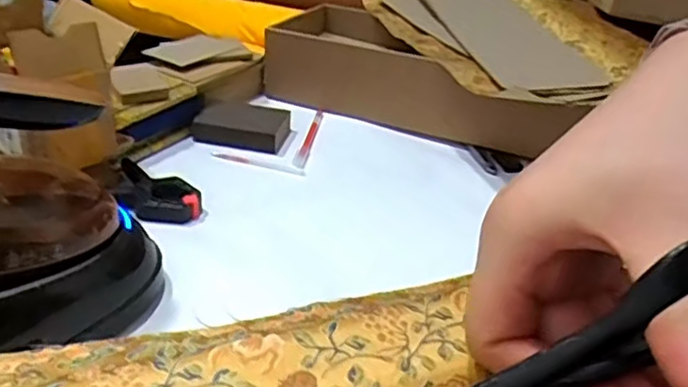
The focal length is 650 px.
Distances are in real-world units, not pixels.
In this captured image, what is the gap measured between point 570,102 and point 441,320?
1.406ft

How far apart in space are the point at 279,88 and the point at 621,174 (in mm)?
681

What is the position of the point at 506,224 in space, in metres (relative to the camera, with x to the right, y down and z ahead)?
(0.053, 0.010, 0.215)

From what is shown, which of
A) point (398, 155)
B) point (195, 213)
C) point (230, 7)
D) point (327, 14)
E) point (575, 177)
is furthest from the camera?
point (230, 7)

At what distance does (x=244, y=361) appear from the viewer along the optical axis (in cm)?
22.7

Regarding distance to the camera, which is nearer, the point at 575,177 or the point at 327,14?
the point at 575,177

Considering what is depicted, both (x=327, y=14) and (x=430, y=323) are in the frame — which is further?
(x=327, y=14)

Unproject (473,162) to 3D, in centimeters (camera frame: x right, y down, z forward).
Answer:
(14.3, -3.5, 72.7)

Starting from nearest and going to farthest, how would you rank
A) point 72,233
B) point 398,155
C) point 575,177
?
point 575,177
point 72,233
point 398,155

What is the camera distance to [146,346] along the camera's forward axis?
0.243 metres

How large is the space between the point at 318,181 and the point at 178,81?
201mm

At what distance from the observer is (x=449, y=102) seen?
704 millimetres

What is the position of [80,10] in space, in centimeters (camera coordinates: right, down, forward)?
(-24.8, -17.2, 61.7)

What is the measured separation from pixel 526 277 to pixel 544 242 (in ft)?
0.044

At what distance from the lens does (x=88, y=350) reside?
240 millimetres

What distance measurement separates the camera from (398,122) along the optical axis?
2.590ft

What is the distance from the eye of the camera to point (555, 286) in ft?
0.713

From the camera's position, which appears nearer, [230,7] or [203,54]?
[203,54]

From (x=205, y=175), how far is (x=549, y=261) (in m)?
0.517

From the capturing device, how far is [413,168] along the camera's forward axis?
2.318ft

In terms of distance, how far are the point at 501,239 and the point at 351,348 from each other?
6.7cm

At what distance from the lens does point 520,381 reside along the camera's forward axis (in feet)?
0.610

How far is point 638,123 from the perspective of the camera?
21.2cm
